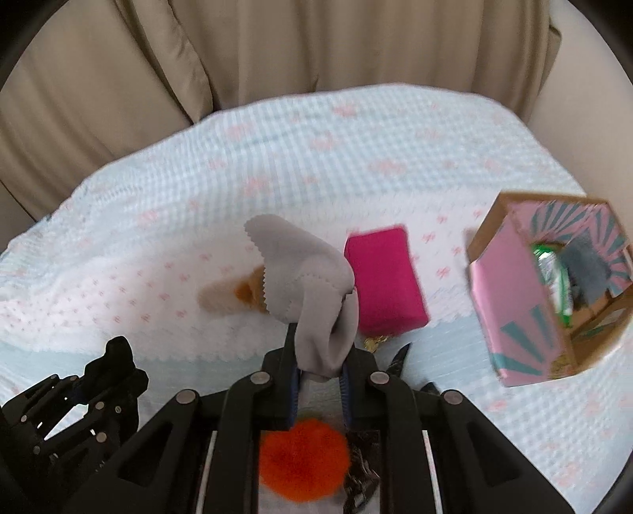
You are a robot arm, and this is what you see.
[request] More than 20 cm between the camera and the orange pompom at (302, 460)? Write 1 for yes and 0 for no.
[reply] 0
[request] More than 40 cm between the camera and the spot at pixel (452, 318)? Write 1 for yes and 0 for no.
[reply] 0
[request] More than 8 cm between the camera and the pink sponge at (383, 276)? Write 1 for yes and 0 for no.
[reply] 1
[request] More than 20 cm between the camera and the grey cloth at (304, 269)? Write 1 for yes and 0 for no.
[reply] 0
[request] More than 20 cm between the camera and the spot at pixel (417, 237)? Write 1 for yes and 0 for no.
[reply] 1
